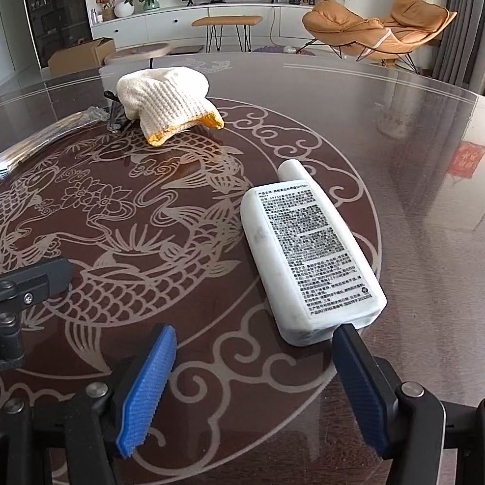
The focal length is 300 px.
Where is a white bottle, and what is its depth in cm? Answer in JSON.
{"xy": [309, 253], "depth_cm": 13.3}
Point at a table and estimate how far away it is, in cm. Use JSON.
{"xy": [467, 259], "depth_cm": 15.1}
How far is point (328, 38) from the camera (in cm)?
134.9
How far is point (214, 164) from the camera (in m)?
0.203
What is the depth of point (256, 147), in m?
0.216
